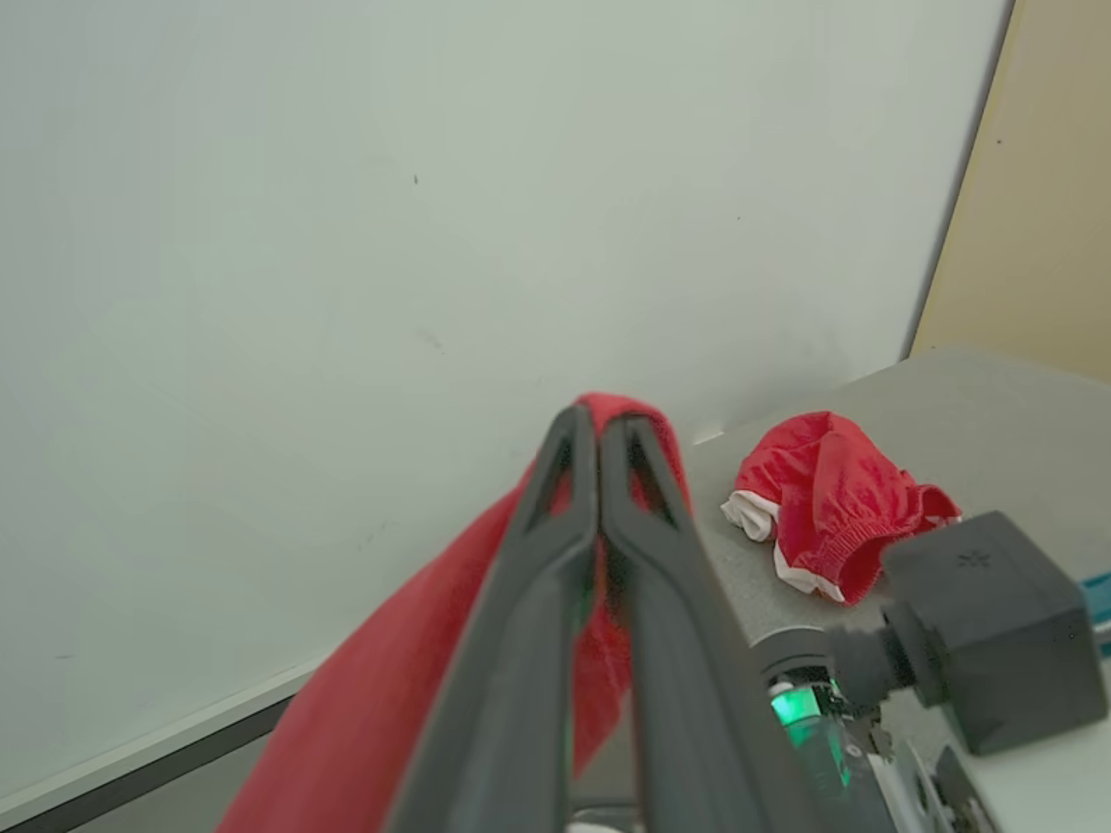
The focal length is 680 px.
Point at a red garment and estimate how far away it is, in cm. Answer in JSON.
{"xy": [851, 497], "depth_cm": 50.2}
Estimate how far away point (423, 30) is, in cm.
61.0
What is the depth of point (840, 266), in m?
1.295
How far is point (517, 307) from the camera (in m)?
0.793
